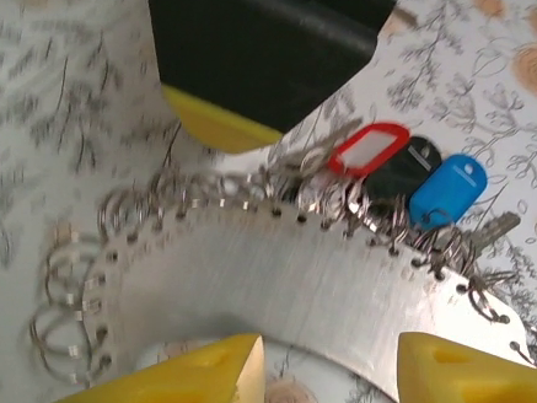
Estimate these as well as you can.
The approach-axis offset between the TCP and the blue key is 11.4 centimeters.
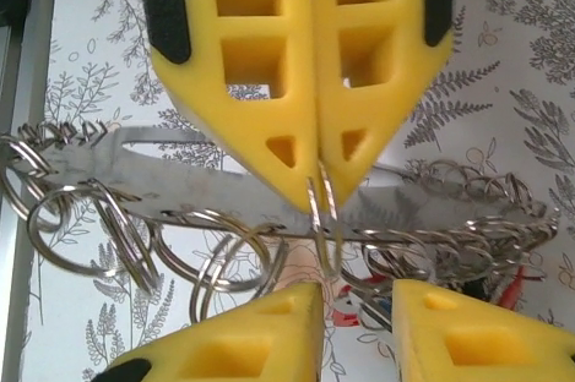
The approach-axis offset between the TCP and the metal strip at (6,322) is 7.3 centimeters.
